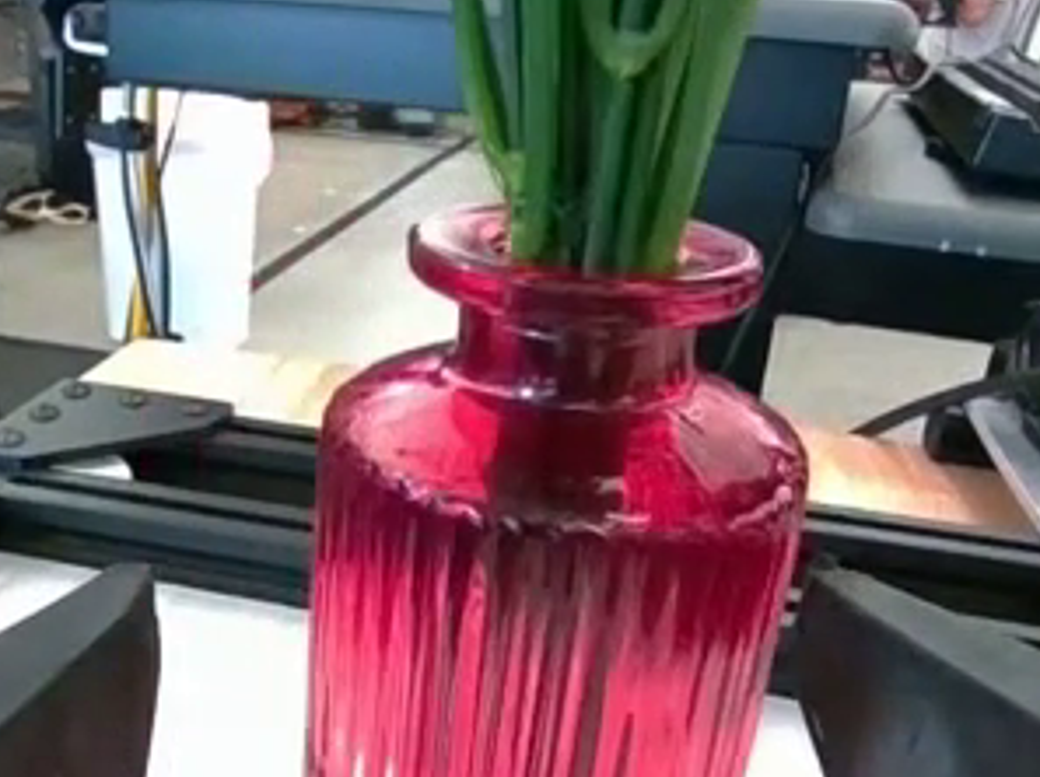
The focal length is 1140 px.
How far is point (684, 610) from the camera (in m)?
0.10
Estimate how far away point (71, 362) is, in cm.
271.4
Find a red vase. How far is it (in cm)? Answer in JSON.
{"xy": [562, 488], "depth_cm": 10.1}
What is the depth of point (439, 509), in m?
0.10
